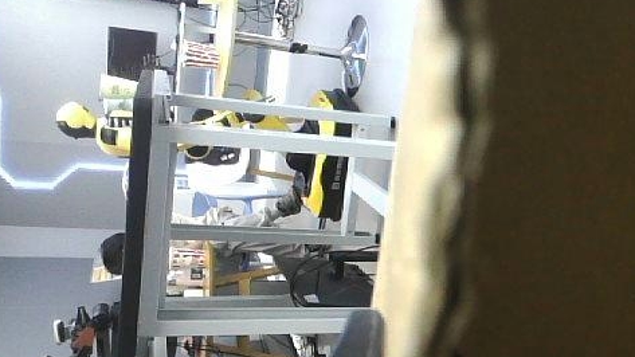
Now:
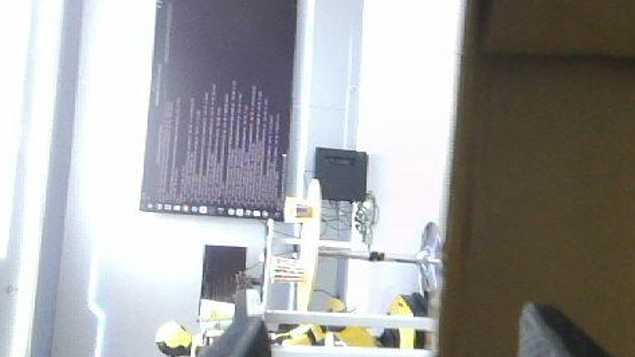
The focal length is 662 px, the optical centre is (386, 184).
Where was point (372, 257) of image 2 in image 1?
[294, 48]
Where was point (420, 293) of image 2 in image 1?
[343, 89]
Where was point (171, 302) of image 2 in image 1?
[75, 87]
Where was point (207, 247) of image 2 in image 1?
[112, 29]
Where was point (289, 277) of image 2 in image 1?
[202, 62]
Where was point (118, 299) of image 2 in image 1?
[15, 80]
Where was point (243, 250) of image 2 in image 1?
[153, 35]
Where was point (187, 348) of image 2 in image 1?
[91, 129]
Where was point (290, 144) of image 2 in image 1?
out of view
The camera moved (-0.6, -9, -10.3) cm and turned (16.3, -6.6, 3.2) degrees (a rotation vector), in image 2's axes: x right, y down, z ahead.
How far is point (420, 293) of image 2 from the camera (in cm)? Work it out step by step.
Match in image 1: (343, 89)
Lens distortion: small
Corrected for the turn = (343, 89) rotated by (-16.3, 6.6, -3.2) degrees = (420, 279)
Disparity in y = 279 - 293 = -14 px
Pixels from centre = 279 - 184 = 95 px
Depth = (focal length · move down - pixels from centre · move ahead) / disparity = (662 · (-9) - 95 · (-10.3)) / (-14) = (-5958 - (-978.5)) / (-14) = -4979.5 / (-14) = 355.7 cm
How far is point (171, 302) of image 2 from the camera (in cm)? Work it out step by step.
Match in image 1: (75, 87)
Lens distortion: small
Corrected for the turn = (75, 87) rotated by (-16.3, 6.6, -3.2) degrees = (164, 292)
Disparity in y = 292 - 302 = -10 px
Pixels from centre = 292 - 184 = 108 px
Depth = (focal length · move down - pixels from centre · move ahead) / disparity = (662 · (-9) - 108 · (-10.3)) / (-10) = (-5958 - (-1112.4)) / (-10) = -4845.6 / (-10) = 484.6 cm
